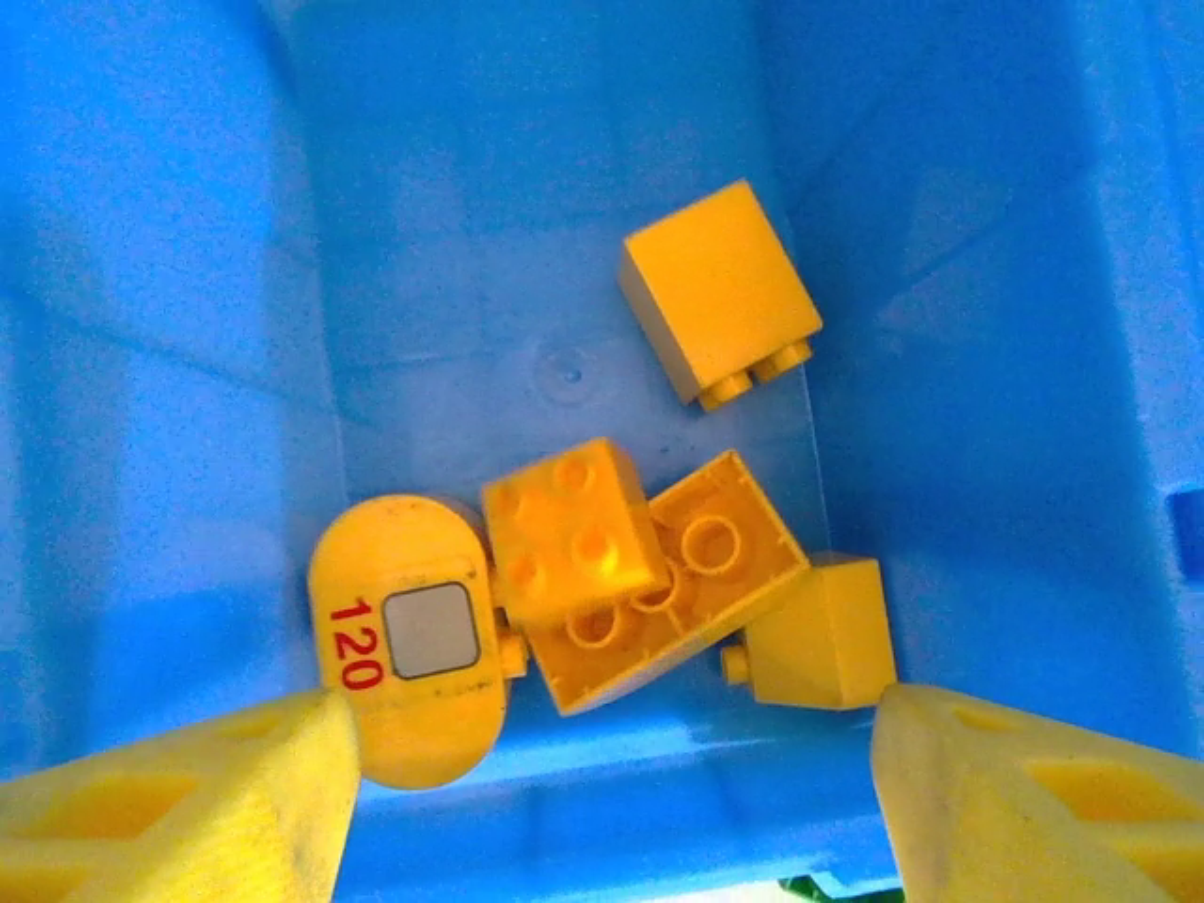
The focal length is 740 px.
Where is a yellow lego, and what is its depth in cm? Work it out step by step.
Position in the image: (712, 286)
Edges: (674, 214), (762, 380)
Size in pixels = √((762 - 674)² + (380 - 214)²) = 188 px
Physical size ≈ 4.4 cm
Depth = focal length · physical size / size in pixels = 740 · 4.4 / 188 = 17.3 cm
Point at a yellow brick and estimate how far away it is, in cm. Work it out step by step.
Position in the image: (738, 563)
Edges: (538, 663), (776, 512)
Size in pixels = √((776 - 538)² + (663 - 512)²) = 282 px
Physical size ≈ 6.1 cm
Depth = focal length · physical size / size in pixels = 740 · 6.1 / 282 = 16.0 cm
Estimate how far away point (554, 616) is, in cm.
15.5
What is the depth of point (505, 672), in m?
0.161
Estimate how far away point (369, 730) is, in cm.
15.5
